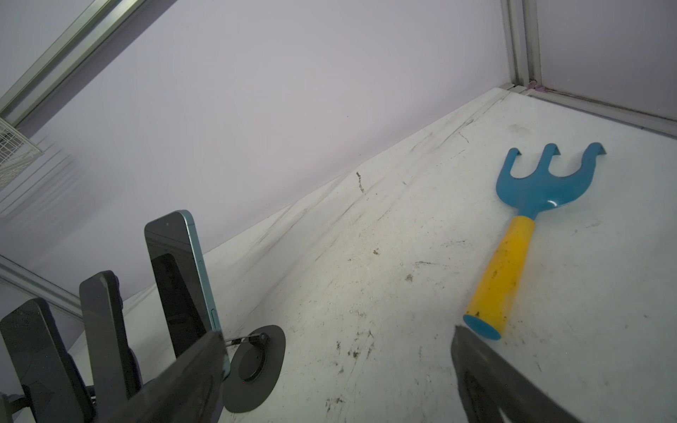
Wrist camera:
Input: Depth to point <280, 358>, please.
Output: 26.0 cm
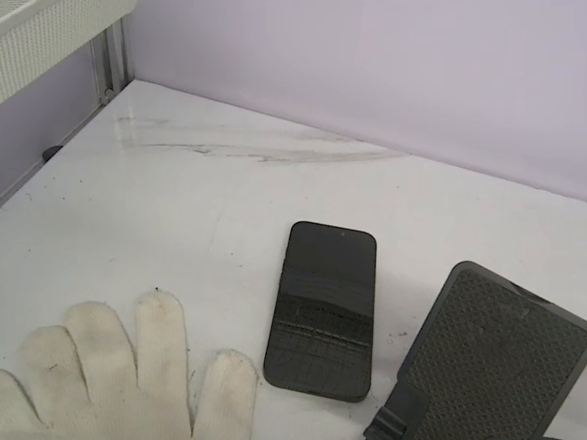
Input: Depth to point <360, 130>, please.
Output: 57.6 cm
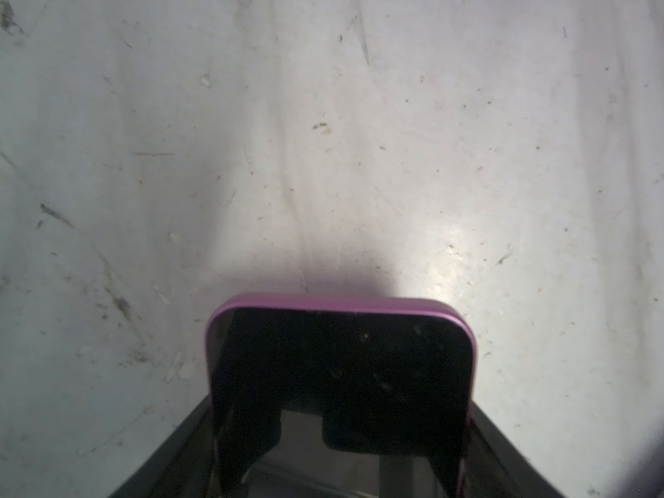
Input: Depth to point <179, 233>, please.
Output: 10.2 cm
